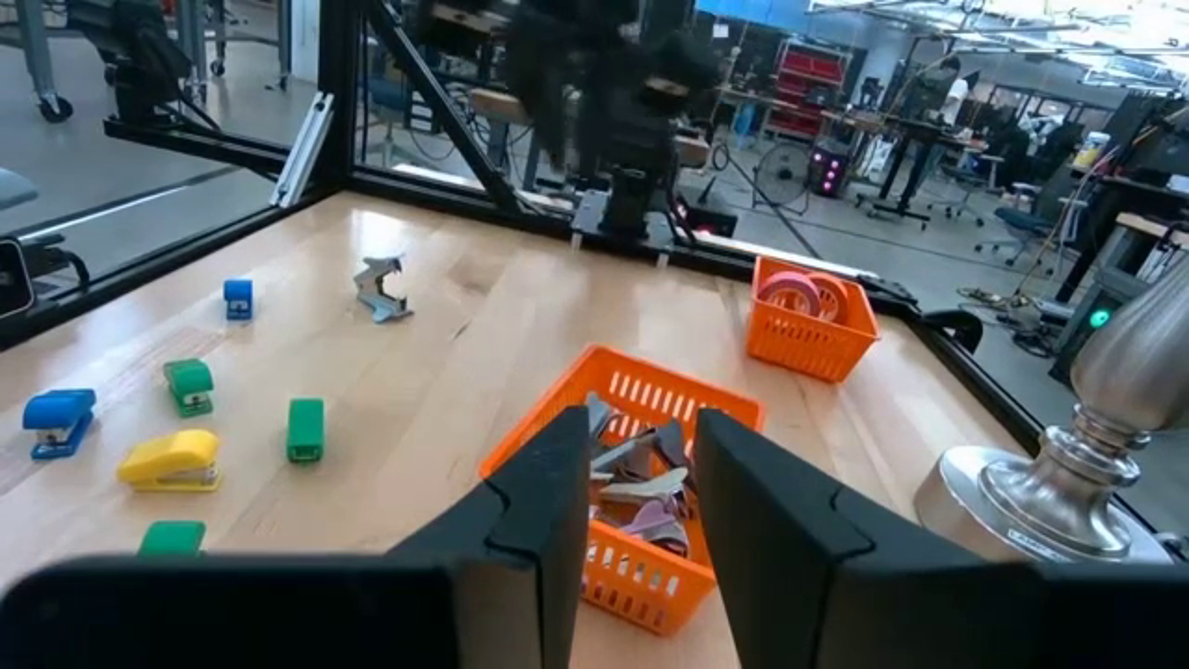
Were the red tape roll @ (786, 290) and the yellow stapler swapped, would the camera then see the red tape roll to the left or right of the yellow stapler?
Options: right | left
left
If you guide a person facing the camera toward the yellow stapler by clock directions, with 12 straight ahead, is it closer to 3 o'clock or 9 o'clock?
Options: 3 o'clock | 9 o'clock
3 o'clock
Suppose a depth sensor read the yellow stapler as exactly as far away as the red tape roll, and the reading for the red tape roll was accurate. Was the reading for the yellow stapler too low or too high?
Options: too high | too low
too high
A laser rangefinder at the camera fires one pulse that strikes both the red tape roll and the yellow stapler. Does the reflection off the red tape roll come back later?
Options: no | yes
yes
